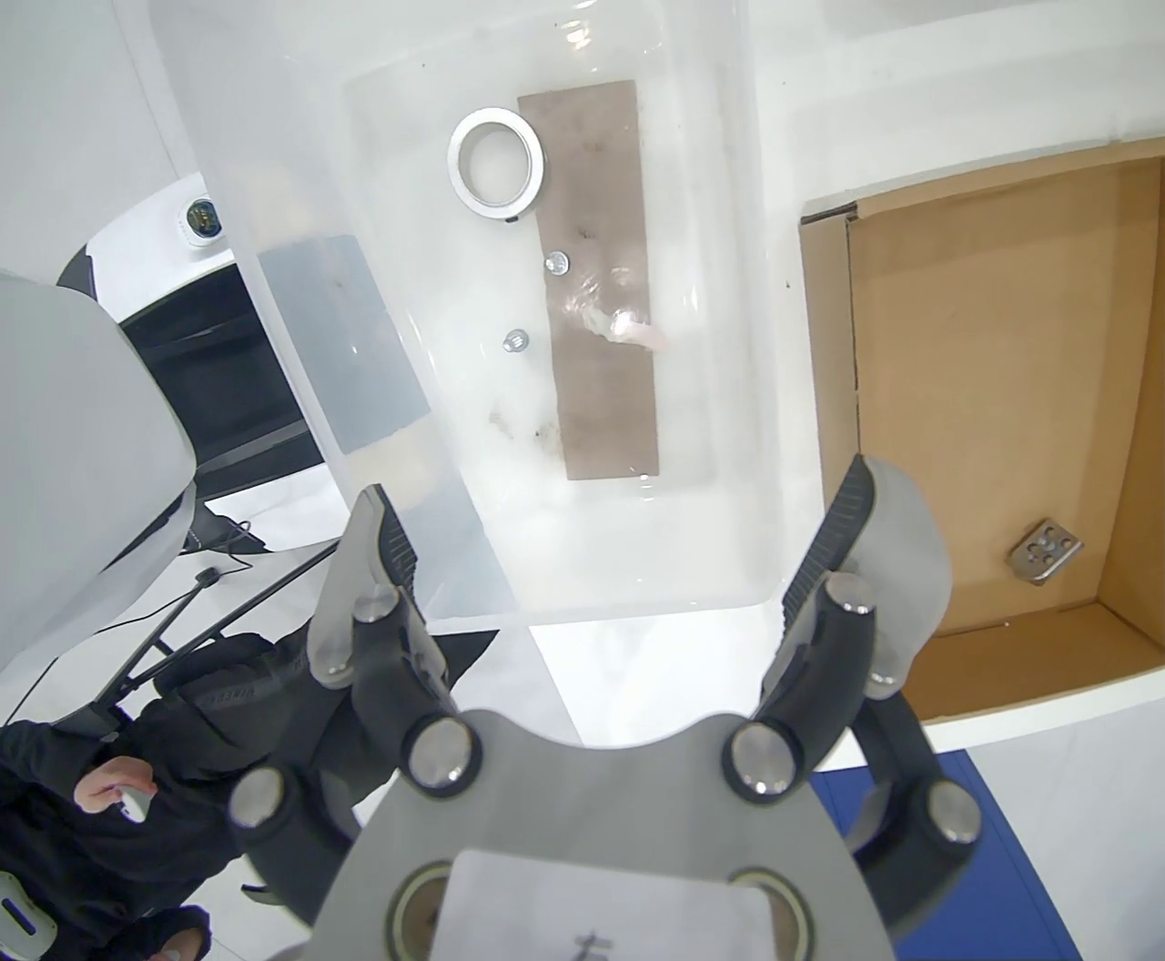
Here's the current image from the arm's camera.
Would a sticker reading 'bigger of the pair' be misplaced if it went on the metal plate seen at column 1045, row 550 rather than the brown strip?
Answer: Yes
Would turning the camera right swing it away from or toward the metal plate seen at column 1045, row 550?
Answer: Toward
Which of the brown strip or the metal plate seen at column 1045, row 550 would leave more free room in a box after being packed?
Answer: The metal plate
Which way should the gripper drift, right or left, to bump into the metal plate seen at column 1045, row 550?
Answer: Right
